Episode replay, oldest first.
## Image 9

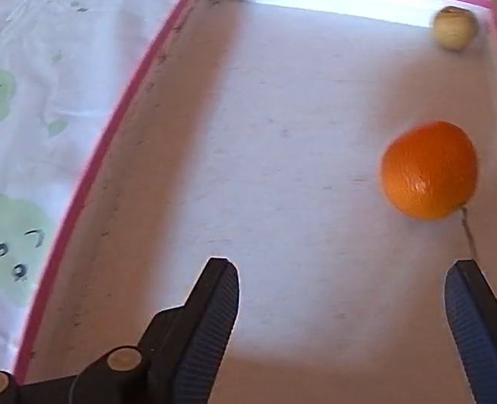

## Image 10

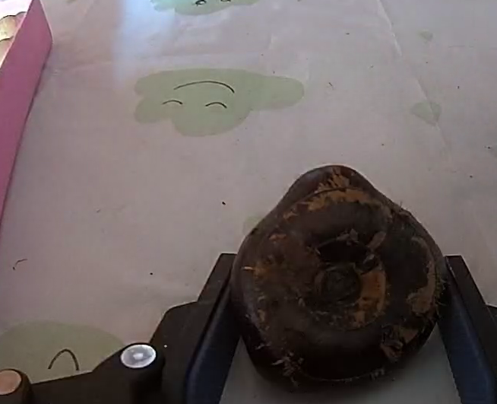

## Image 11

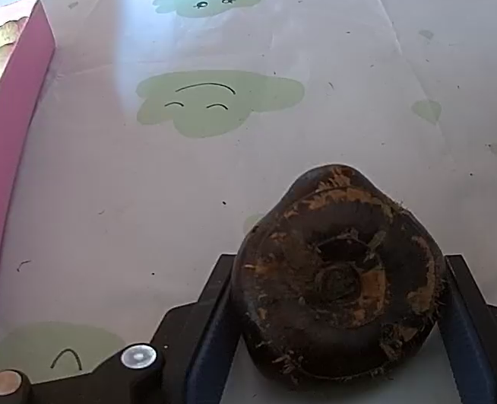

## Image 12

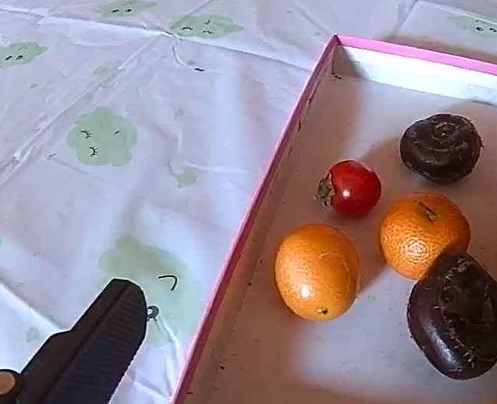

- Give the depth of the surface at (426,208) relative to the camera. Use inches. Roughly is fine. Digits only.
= 7
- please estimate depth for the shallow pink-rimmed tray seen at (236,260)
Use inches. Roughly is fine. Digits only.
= 7
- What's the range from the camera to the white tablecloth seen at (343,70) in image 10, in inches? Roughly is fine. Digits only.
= 7
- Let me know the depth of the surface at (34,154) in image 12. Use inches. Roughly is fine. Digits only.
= 11
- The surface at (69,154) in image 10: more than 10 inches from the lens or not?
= no
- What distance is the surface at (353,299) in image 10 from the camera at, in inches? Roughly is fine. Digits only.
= 4
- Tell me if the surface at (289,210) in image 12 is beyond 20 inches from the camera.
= no
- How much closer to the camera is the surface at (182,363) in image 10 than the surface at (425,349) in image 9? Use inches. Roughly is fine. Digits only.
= 3
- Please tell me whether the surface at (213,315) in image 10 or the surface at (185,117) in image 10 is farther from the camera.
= surface at (185,117) in image 10
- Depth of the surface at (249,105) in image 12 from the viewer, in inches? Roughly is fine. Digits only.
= 12
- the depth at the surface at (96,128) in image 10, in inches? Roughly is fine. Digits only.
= 7
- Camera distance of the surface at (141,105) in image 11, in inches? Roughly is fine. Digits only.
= 7
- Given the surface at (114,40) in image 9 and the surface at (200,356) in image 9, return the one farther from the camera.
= surface at (114,40) in image 9
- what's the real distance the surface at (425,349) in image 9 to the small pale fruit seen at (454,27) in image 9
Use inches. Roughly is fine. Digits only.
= 7
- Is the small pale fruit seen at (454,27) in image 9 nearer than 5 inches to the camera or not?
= no
